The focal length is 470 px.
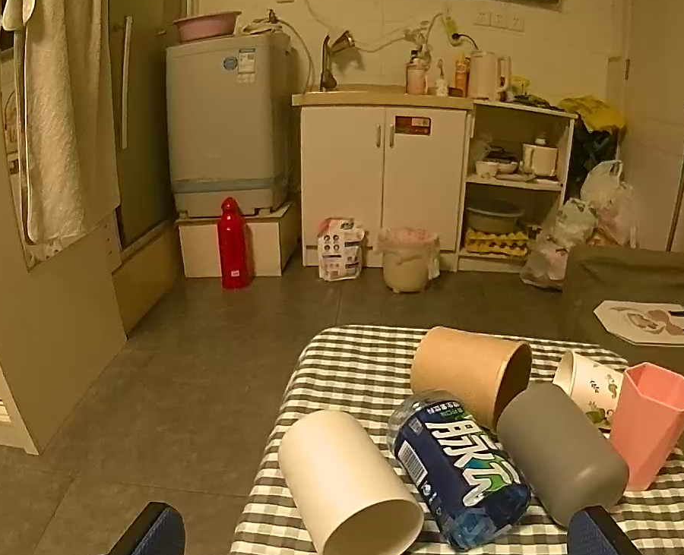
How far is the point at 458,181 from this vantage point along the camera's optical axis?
1970 millimetres

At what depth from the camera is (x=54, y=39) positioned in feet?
3.104

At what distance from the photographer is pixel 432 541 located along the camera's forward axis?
0.920 feet

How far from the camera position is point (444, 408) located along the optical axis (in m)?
0.319

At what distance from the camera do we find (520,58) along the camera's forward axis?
2073mm

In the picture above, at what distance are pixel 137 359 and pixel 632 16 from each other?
2.654 meters

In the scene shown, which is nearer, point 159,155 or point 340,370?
point 340,370

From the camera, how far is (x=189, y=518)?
0.856 meters

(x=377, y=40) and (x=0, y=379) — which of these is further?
(x=377, y=40)

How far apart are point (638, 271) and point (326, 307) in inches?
44.00

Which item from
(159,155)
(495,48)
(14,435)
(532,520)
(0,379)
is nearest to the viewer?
(532,520)

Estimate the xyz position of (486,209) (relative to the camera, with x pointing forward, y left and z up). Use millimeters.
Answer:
(2090, -655, 331)

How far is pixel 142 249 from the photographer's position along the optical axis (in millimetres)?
1757

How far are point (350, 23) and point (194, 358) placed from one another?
1743 mm

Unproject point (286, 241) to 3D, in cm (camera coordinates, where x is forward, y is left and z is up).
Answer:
(211.7, 24.9, 16.9)

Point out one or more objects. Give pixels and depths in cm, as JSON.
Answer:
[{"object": "white cup", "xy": [349, 493], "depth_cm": 24.7}, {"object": "small patterned cup", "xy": [588, 383], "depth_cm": 36.5}, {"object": "brown paper cup", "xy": [470, 370], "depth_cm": 36.8}, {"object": "grey cup", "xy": [561, 454], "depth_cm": 28.3}, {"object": "blue bottle", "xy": [460, 478], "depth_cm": 26.1}]

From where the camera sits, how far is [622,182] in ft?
6.282

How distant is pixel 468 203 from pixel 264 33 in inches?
46.28
